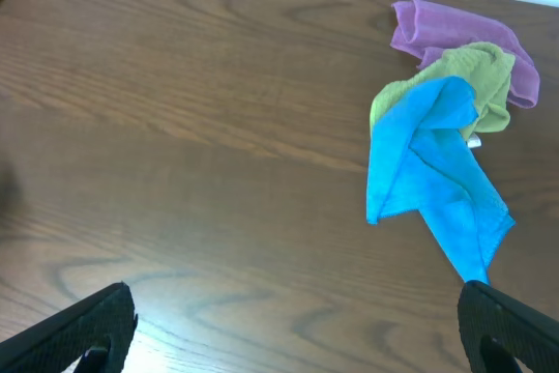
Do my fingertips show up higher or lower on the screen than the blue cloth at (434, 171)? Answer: lower
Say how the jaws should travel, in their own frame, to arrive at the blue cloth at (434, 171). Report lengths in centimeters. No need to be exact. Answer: 18 cm right / 9 cm down / 32 cm forward
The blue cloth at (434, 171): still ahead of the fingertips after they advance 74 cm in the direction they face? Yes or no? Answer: no
